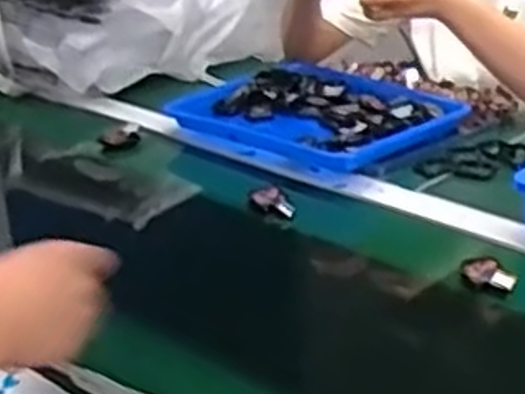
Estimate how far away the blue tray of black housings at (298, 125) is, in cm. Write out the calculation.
Edge pixels: (164, 109), (467, 112)
Actual span ≈ 38.6 cm
Span in the image = √((467 − 164)² + (112 − 109)²) = 303 px
Focal length ≈ 1010 px
Depth = focal length × actual span ÷ span in the image = 1010 × 38.6 ÷ 303 = 128.7 cm
